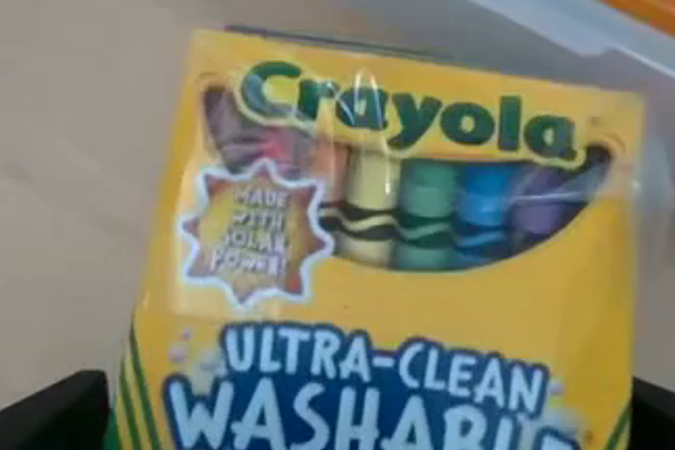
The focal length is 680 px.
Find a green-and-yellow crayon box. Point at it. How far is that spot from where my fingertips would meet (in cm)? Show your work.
Where the fingertips would meet: pixel (367, 400), depth ≈ 10.9 cm
Green-and-yellow crayon box: pixel (384, 326), depth ≈ 9.2 cm
Forward = object depth - fingertip depth = 9.2 - 10.9 = -1.7 cm
Right of the fingertips ≈ 0.1 cm
Down from the fingertips ≈ -1.3 cm
Total distance = √(forward² + right² + down²) = √((-1.7)² + 0.1² + (-1.3)²) = 2.1 cm
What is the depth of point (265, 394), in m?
0.09
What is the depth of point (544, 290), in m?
0.09
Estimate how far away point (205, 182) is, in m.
0.10
